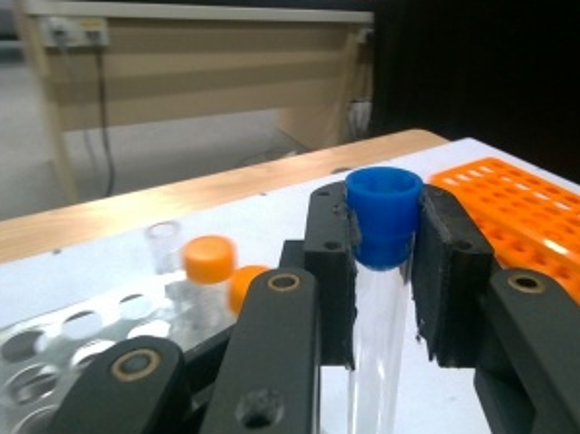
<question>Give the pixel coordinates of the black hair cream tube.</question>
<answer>can't see any black hair cream tube</answer>
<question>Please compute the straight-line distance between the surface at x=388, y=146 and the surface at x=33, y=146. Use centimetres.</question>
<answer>201.7 cm</answer>
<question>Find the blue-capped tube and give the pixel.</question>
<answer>x=383, y=217</answer>
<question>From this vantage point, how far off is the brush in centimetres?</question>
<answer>not found</answer>
